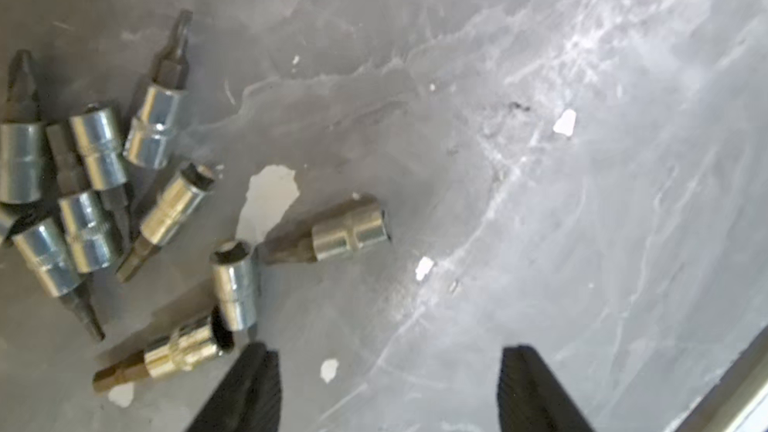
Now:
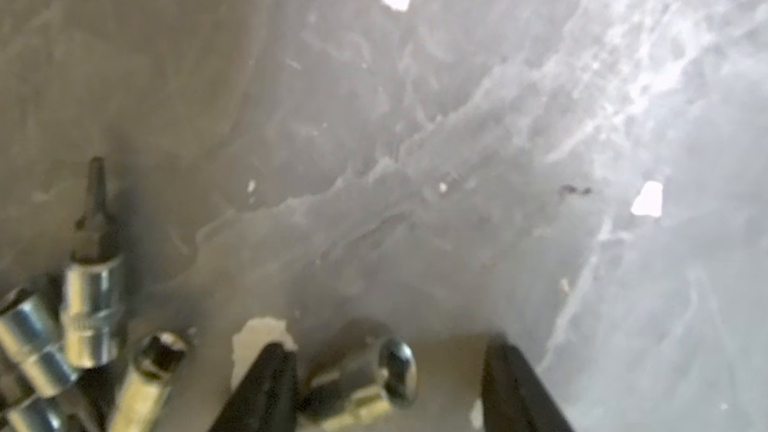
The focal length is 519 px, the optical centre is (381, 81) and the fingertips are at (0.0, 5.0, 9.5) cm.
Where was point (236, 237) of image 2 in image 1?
[273, 97]
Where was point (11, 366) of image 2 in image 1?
[76, 159]
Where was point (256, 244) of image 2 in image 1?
[287, 105]
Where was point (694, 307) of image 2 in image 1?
[582, 206]
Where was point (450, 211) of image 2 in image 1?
[434, 106]
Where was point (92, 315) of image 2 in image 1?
[158, 128]
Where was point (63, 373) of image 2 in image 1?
[115, 175]
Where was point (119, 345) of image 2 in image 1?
[168, 160]
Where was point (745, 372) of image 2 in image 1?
[608, 261]
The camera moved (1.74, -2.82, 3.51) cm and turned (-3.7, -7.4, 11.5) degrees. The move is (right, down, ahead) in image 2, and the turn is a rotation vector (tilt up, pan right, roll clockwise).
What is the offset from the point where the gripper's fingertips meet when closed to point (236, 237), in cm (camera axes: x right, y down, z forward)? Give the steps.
Match in image 1: (273, 97)
Lens distortion: small
Without the rotation = (273, 97) rotated by (3.7, 7.4, -11.5) degrees = (343, 78)
Shift in y = 78 - 237 = -159 px
Pixels from centre = 78 - 81 = -3 px
Depth = (focal length · move down - pixels from centre · move ahead) / shift = (519 · (-2.82) - (-3) · 3.51) / (-159) = (-1463.58 - (-10.53)) / (-159) = -1453.05 / (-159) = 9.1 cm
Right of the camera ≈ -2.6 cm
Down from the camera ≈ 2.6 cm
From the fingertips = (right, down, depth) - fingertips = (-2.6, 2.6, 9.1) - (0.0, 5.0, 9.5) = (-2.6, -2.4, -0.4) cm
Between the fingers? no
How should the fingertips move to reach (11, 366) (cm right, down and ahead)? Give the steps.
Match in image 1: (76, 159)
Lens distortion: small
Without the rotation = (76, 159) rotated by (3.7, 7.4, -11.5) degrees = (179, 170)
Shift in y = 170 - 366 = -196 px
Pixels from centre = 170 - 81 = 89 px
Depth = (focal length · move down - pixels from centre · move ahead) / shift = (519 · (-2.82) - 89 · 3.51) / (-196) = (-1463.58 - 312.39) / (-196) = -1775.97 / (-196) = 9.1 cm
Right of the camera ≈ -6.6 cm
Down from the camera ≈ 4.7 cm
From the fingertips = (right, down, depth) - fingertips = (-6.6, 4.7, 9.1) - (0.0, 5.0, 9.5) = (-6.6, -0.3, -0.4) cm
Between the fingers? no
